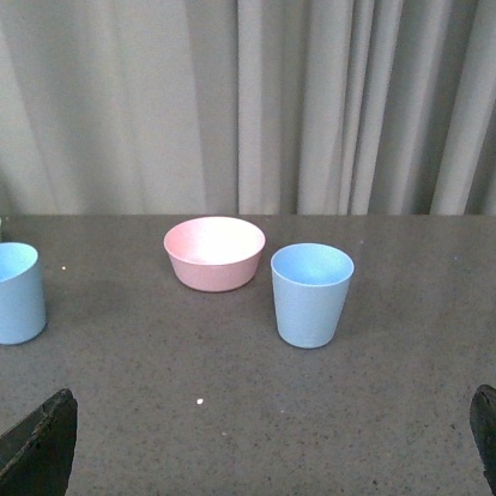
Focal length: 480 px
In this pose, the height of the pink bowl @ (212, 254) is 1.7in.
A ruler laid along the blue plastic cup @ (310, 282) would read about 4.0in.
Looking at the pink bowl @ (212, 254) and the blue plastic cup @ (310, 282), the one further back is the pink bowl.
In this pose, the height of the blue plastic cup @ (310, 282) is 3.3in.
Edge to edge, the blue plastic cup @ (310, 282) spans 2.6in.
